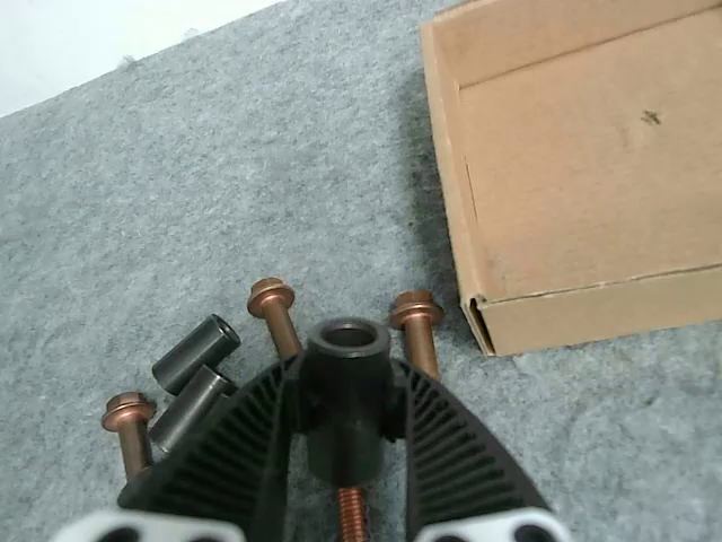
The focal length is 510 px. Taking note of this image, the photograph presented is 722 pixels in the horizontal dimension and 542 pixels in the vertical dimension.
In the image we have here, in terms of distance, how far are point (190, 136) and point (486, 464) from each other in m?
0.305

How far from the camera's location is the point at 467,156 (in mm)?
235

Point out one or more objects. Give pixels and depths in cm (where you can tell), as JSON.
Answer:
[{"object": "copper threaded stem", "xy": [351, 515]}, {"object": "dark sleeve", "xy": [344, 424], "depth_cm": 11.5}]

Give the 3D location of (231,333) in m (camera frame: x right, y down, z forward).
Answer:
(-0.060, 0.026, 0.216)

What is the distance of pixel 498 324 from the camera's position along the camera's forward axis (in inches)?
6.15

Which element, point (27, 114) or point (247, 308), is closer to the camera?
point (247, 308)

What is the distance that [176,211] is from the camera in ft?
0.956

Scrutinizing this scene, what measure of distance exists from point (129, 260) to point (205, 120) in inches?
4.34

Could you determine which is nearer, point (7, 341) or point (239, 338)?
point (239, 338)

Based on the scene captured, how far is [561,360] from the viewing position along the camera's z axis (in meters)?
0.170

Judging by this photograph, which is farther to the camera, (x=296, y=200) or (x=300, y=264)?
(x=296, y=200)

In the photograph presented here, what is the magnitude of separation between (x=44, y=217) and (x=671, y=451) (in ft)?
1.220

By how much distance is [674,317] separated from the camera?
0.158 metres

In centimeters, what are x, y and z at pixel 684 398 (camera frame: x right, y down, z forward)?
(9.2, 3.8, 15.2)

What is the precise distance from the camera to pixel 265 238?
25.3 cm

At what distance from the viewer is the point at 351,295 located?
0.216m

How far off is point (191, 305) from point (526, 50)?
0.204 metres

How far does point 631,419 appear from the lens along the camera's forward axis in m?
0.154
